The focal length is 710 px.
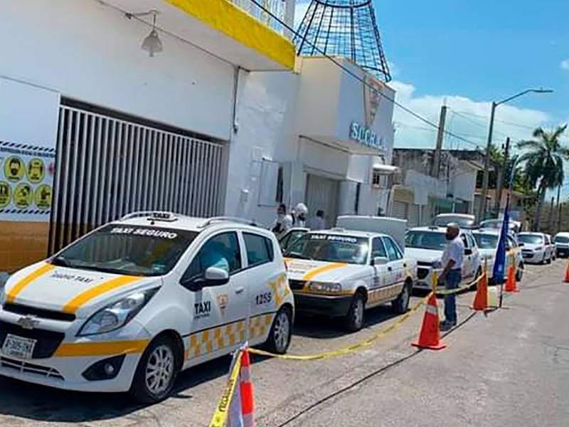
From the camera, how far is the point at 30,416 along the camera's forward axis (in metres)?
5.62

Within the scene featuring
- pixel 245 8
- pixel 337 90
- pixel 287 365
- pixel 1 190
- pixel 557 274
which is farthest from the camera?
pixel 557 274

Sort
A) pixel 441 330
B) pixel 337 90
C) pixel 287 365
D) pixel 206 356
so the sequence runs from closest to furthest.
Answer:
pixel 206 356
pixel 287 365
pixel 441 330
pixel 337 90

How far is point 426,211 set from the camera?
37406mm

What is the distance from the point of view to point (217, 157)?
15.5m

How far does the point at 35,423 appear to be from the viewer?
5465 millimetres

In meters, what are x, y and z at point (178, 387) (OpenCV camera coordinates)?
(-1.03, 1.69, 6.84)

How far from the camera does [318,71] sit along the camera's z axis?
1880cm

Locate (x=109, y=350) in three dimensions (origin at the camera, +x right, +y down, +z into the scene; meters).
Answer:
(-1.43, 1.12, 5.74)

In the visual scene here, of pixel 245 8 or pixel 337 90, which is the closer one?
pixel 245 8

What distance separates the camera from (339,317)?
10.8 meters

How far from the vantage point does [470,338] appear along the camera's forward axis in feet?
36.7

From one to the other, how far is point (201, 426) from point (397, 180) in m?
24.7

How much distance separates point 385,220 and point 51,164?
7.55 m

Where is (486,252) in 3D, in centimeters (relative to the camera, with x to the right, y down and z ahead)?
(597, 115, 2086)

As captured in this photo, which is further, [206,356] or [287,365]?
[287,365]

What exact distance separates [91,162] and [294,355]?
5.17 meters

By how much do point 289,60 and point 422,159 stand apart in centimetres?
2329

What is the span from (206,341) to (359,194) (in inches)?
696

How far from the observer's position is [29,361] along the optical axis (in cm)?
573

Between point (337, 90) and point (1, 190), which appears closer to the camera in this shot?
point (1, 190)

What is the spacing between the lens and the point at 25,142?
33.5 feet

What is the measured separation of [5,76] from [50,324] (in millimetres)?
5261
